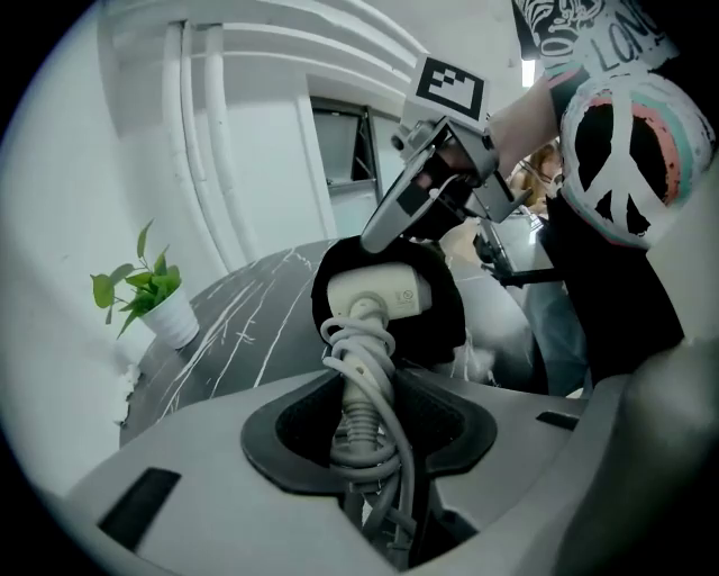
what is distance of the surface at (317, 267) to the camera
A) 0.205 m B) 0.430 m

B) 0.430 m

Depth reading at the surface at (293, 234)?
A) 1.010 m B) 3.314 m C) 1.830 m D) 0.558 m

A) 1.010 m

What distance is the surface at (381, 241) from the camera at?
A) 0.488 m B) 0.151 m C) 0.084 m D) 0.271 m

B) 0.151 m

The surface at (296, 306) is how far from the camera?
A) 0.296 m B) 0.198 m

A) 0.296 m

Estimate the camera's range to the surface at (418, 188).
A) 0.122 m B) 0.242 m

A) 0.122 m

